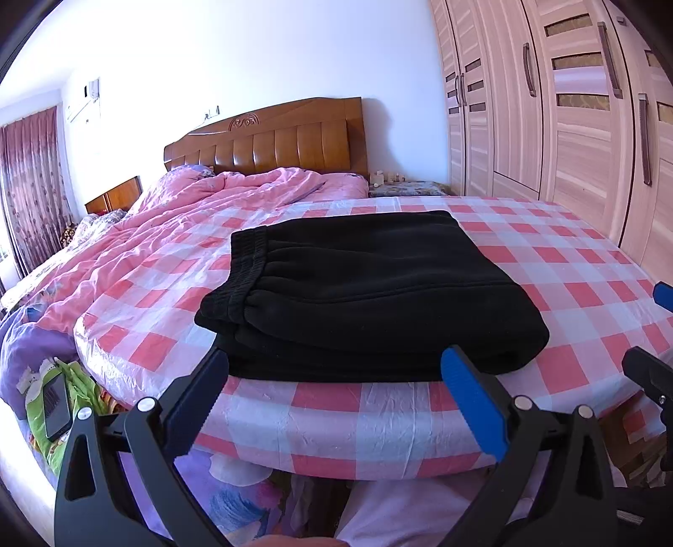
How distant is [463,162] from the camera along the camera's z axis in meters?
1.358

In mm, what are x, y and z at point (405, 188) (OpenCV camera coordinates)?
(463, -581, 1607)

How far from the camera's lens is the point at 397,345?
0.560ft

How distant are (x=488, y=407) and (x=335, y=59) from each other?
211.0cm

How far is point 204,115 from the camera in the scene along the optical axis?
5.613 feet

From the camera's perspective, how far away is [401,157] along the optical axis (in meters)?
1.756

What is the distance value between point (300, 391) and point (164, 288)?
1.118ft

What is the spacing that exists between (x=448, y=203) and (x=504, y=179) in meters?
0.613

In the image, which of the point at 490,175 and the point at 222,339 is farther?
the point at 490,175

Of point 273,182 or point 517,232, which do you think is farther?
point 273,182

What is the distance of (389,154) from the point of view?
1757 millimetres

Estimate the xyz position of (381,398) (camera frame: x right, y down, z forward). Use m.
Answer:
(0.038, 0.100, 0.193)

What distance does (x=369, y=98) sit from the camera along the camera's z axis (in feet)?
5.064

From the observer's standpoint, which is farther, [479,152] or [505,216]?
[479,152]

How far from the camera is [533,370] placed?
17.6 cm

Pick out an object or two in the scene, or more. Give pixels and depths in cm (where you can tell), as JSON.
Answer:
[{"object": "pink checked cloth", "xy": [589, 303]}, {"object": "pink quilt", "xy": [176, 227], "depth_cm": 73.4}, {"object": "wooden headboard", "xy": [269, 142], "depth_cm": 167.9}, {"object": "phone", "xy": [57, 404]}]

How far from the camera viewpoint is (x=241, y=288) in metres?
0.215

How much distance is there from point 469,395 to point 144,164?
3.065 meters
